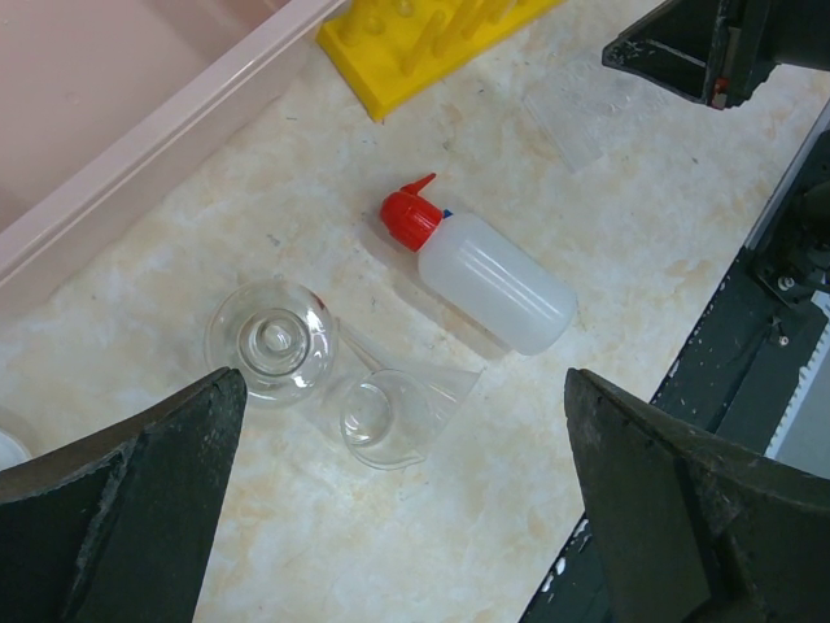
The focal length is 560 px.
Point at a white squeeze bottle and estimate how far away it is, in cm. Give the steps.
Pixel: (479, 269)
Edge pixels: (391, 196), (558, 337)
Apparent span = sqrt((558 - 391)^2 + (337 - 196)^2) = 219 px
True span ≈ 15.0 cm
Depth = focal length * true span / apparent span = 560 * 15.0 / 219 = 38.4 cm
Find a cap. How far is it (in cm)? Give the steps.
Pixel: (410, 214)
Edge pixels: (400, 191), (436, 228)
Apparent span = sqrt((436 - 400)^2 + (228 - 191)^2) = 52 px
True span ≈ 3.5 cm
Depth = focal length * true span / apparent span = 560 * 3.5 / 52 = 37.7 cm
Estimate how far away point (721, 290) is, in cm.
49.8
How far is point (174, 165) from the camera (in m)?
0.32
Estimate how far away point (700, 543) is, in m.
0.08
